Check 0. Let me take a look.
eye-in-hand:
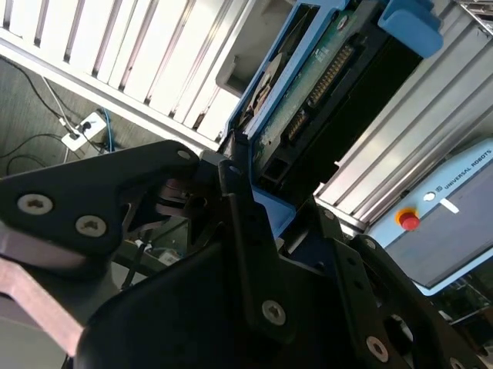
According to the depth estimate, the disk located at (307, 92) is 12 cm from the camera.
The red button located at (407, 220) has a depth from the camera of 49 cm.
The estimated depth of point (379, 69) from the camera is 10 cm.
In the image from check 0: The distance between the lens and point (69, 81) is 44 cm.
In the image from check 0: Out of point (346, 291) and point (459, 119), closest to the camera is point (346, 291).
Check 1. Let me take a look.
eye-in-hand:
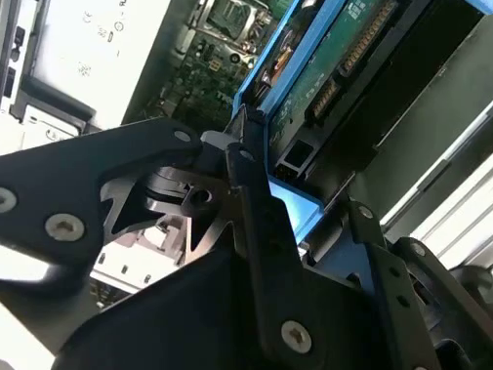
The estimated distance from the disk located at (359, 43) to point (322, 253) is 7 cm.
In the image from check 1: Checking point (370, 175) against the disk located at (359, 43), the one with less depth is the disk located at (359, 43).
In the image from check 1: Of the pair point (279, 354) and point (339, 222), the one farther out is point (339, 222).
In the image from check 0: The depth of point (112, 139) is 140 cm.
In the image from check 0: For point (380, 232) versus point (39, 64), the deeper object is point (380, 232).
